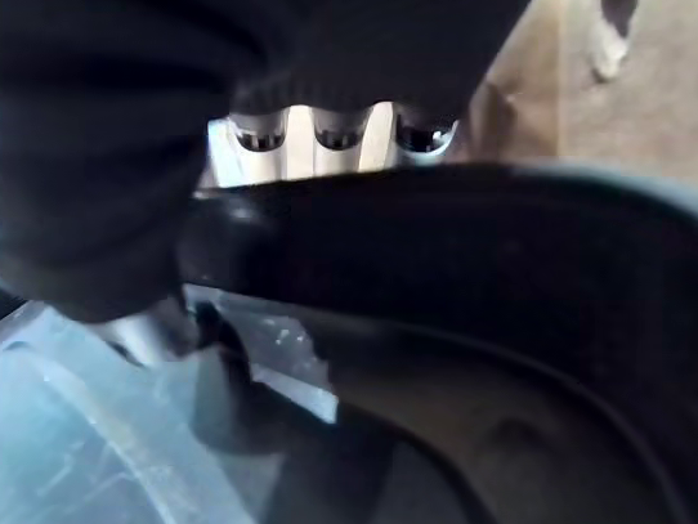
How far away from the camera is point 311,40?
6.6 cm

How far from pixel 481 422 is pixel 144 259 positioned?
0.12m

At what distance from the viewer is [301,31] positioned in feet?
0.21

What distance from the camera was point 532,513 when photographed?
0.12m

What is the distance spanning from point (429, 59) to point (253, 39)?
34 millimetres

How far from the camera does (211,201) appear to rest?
13.5 cm

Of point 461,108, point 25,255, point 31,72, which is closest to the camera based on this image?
point 31,72

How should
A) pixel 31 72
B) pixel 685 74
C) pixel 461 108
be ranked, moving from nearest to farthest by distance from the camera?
pixel 31 72 < pixel 461 108 < pixel 685 74

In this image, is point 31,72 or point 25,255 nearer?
point 31,72

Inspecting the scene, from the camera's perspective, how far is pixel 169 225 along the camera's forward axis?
75mm

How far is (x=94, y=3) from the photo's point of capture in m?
0.04

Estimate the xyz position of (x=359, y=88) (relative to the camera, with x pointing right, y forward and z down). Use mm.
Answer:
(2, 82, -33)

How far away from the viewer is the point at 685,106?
17.1cm

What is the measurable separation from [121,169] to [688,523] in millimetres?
165

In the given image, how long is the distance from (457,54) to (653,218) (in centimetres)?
7.4

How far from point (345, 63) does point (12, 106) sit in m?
0.05

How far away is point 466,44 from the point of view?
75mm

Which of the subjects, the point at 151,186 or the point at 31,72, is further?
the point at 151,186

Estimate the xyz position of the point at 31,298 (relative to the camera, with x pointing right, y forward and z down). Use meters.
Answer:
(-0.062, 0.074, 0.007)

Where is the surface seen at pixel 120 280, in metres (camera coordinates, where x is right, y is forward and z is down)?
(-0.045, 0.077, 0.004)

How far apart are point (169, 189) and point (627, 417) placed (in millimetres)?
145

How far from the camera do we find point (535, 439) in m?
0.13

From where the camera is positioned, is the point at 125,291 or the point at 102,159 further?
the point at 125,291
